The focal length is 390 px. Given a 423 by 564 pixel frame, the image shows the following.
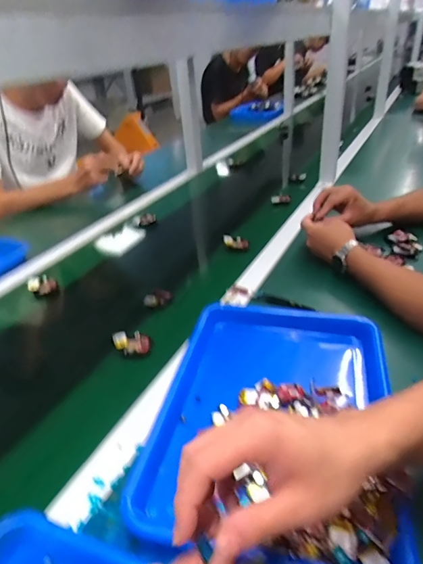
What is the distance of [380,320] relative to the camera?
24.11 inches

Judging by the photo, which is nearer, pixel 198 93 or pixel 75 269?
pixel 75 269

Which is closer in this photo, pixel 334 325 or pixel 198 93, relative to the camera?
pixel 334 325

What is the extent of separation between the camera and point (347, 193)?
750mm

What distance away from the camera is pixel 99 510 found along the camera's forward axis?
376mm

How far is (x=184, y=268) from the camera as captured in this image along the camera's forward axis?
145.5cm

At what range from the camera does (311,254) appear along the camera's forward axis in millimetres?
707

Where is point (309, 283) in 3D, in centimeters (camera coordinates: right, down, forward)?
(17.4, 0.2, 69.2)

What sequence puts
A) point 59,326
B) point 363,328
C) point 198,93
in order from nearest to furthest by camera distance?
point 363,328 → point 59,326 → point 198,93

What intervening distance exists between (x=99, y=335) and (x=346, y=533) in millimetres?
1447

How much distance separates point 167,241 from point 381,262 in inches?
36.94

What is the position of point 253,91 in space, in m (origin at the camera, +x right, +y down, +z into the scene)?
(0.224, -1.026, 2.089)

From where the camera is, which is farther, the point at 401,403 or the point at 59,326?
the point at 59,326

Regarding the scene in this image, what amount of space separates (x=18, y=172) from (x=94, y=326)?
69.4 cm

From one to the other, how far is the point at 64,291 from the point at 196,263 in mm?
553

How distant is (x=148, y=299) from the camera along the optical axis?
2.145 feet

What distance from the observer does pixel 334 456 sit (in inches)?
9.36

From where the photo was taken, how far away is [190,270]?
4.765 feet

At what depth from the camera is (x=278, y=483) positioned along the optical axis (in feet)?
0.76

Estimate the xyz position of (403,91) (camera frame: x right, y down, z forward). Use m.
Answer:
(0.950, -0.940, 1.913)

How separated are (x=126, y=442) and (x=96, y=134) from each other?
1.16m

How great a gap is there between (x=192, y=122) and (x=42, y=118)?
445 mm

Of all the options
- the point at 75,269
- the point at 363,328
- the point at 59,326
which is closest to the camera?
the point at 363,328
